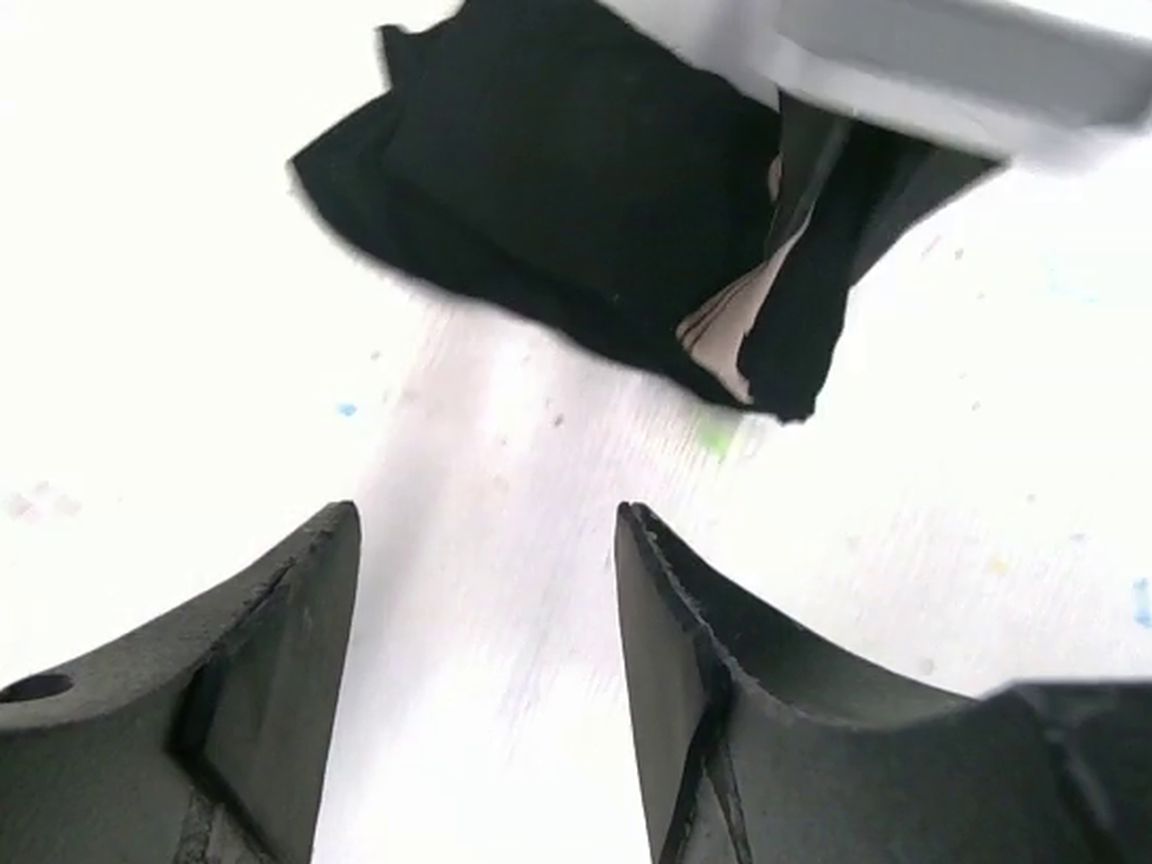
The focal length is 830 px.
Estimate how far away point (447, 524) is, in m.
0.248
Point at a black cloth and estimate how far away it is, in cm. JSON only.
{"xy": [545, 168], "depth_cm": 24.9}
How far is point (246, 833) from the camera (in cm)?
8.5
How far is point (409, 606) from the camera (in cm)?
24.6
